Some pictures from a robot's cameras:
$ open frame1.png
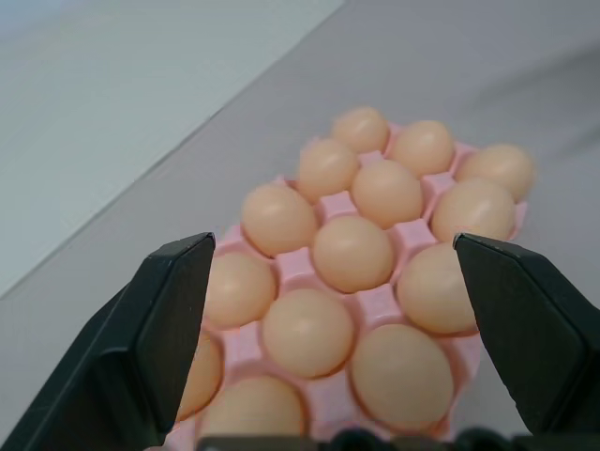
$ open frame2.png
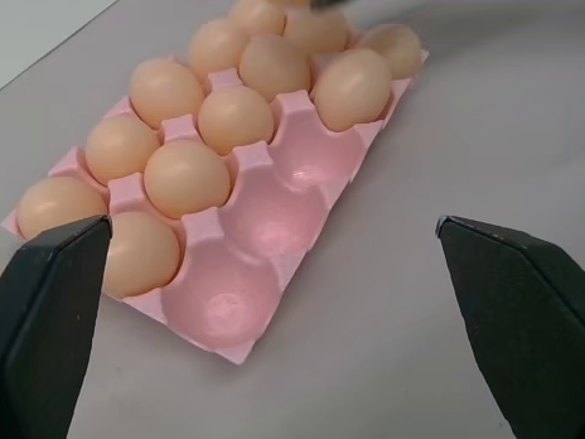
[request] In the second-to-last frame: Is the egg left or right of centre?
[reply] Right.
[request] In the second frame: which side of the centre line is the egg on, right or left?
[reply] Left.
